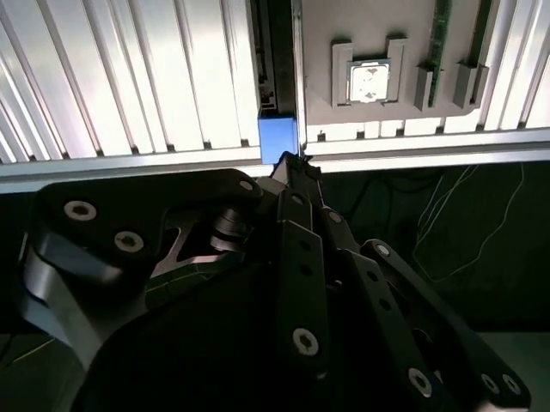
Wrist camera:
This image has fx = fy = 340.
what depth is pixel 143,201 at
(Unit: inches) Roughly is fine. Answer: About 3 in
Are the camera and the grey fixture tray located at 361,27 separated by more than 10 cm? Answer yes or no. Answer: Yes
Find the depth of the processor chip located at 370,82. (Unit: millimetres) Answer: About 298 mm
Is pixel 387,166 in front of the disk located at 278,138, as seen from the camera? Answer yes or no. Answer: No
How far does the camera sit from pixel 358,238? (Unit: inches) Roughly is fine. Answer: About 56 in
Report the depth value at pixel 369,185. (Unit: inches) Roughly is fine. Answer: About 51 in
